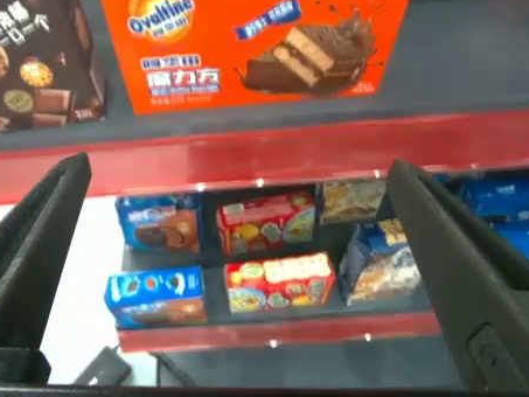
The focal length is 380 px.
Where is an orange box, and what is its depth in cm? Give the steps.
Position in the image: (229, 41)
Opposite edges: (115, 45), (392, 45)
Apparent span = 392 - 115 = 277 px
Physical span ≈ 17.0 cm
Depth = focal length × physical span / apparent span = 380 × 17.0 / 277 = 23.3 cm
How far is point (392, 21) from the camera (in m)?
0.223
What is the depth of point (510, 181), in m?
0.549
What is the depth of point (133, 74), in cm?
24.4
